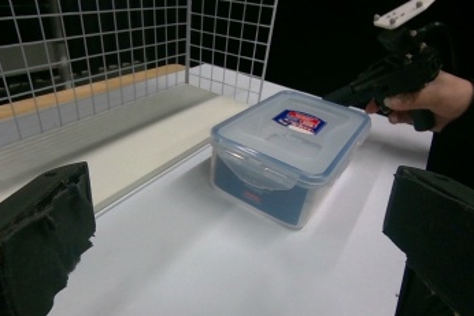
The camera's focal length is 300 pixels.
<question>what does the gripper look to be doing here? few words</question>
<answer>Approaching a lidded plastic box</answer>
<question>What does the container @ 291,147 measure across?</question>
<answer>approximately 12.9 centimeters</answer>
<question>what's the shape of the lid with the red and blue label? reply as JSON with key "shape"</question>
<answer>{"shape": "rounded rectangle"}</answer>
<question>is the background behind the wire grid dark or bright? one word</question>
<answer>Dark</answer>
